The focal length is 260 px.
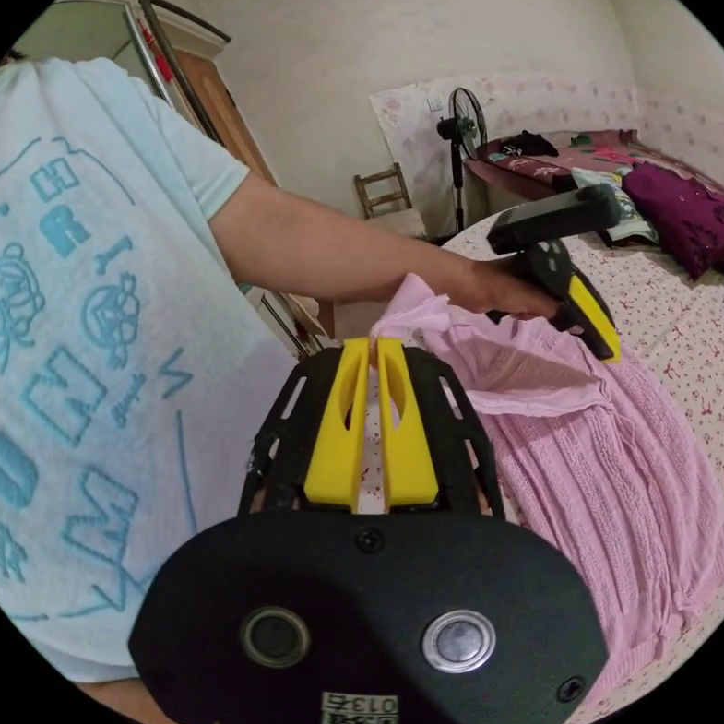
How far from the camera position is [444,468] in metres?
0.07

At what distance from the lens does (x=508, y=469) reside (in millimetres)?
276

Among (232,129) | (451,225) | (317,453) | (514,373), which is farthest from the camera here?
(451,225)

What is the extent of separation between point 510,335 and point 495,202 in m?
1.87

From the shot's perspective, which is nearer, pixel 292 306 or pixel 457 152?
pixel 292 306

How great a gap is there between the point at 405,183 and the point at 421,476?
209.8 centimetres

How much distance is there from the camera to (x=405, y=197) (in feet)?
5.41

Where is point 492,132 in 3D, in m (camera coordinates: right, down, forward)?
(0.993, -1.709, 1.303)

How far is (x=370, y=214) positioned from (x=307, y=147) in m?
0.70

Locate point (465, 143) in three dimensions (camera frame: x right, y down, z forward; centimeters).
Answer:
(62.2, -129.7, 112.4)

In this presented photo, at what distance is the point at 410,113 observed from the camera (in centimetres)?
125.4

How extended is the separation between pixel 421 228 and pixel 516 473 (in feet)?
5.09

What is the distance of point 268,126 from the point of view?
50.34 inches

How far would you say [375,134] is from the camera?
1372 millimetres

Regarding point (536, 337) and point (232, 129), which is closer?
point (536, 337)

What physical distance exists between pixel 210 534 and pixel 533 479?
0.33 metres

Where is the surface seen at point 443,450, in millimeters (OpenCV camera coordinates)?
(23, 26, 71)

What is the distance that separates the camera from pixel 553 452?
258 millimetres

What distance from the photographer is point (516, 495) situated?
0.848ft

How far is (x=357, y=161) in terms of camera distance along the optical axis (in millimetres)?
1520

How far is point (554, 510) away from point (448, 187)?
83.85 inches

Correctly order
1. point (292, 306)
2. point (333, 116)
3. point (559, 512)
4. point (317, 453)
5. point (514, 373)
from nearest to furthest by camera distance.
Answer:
point (317, 453)
point (559, 512)
point (514, 373)
point (292, 306)
point (333, 116)
